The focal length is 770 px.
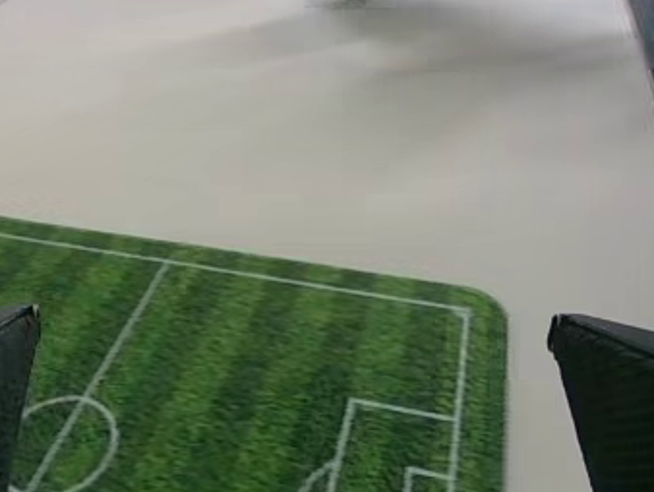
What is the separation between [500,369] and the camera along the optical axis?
233mm

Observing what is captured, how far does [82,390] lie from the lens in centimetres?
21.5

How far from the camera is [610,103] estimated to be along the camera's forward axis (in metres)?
0.396

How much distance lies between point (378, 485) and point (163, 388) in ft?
0.222

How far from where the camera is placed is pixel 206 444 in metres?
0.201

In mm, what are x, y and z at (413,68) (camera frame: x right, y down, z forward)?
(44, -94, 421)

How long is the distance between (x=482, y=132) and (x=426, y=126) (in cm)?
2.5

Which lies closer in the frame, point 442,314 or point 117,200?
point 442,314

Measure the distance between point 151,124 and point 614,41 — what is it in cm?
26.8

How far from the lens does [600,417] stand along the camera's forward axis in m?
0.093

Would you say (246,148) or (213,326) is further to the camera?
(246,148)

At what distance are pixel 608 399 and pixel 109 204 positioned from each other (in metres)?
0.245

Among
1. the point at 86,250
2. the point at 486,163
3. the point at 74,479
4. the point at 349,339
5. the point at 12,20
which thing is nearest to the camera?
the point at 74,479

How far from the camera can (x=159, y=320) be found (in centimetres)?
24.2

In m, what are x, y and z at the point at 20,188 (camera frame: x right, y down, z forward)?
(-0.129, -0.024, 0.311)

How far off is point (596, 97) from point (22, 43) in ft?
1.054

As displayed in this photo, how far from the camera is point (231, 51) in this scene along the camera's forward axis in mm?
437

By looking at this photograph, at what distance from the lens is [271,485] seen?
19.1cm

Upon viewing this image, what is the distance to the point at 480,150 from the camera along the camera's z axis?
0.350 meters

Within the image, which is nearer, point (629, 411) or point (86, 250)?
point (629, 411)

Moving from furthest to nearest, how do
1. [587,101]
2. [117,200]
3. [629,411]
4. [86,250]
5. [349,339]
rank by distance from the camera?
[587,101]
[117,200]
[86,250]
[349,339]
[629,411]

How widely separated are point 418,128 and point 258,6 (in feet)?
0.604

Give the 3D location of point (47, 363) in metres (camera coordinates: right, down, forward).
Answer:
(-0.085, 0.035, 0.224)
